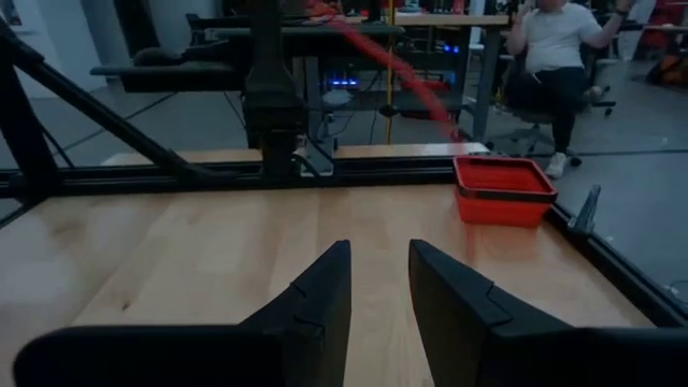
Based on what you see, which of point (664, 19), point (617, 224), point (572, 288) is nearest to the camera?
point (572, 288)

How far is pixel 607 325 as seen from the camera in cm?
29.8

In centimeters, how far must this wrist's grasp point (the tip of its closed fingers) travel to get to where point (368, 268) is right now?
26.7

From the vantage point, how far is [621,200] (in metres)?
1.998

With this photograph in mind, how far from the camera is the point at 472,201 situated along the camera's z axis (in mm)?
425

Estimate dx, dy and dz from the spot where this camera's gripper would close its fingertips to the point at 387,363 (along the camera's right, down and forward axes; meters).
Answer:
(0.021, 0.113, 0.160)

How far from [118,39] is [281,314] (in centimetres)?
567.8

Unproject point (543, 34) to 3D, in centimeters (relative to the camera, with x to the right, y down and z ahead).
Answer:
(118.6, -96.7, 208.6)

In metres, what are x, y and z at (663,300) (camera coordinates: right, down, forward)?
(0.273, 0.091, 0.297)

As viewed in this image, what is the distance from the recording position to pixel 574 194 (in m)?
2.078

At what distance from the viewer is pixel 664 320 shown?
290 mm

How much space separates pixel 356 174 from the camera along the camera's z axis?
1.774 feet

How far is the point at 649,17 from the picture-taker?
4216mm

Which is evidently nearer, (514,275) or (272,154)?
(514,275)

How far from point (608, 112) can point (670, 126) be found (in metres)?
0.511

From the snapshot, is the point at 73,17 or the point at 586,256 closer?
the point at 586,256

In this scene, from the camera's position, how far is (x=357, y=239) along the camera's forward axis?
417 mm

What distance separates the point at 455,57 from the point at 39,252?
2.936 metres

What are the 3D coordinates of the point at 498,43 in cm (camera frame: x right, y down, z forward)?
(96.2, -96.4, 220.4)

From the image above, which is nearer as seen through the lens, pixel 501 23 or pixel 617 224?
pixel 617 224

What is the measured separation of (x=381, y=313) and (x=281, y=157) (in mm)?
294

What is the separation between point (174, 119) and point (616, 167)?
12.125 feet

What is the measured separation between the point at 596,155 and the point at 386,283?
292.4cm

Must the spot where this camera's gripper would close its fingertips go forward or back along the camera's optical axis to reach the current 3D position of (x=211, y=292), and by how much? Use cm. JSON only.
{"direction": "forward", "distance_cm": 23.1}

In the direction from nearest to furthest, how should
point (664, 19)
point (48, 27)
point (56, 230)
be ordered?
point (56, 230) < point (48, 27) < point (664, 19)

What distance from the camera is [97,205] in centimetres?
49.6

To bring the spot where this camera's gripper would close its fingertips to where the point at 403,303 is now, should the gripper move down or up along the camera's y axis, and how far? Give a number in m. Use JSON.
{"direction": "down", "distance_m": 0.083}
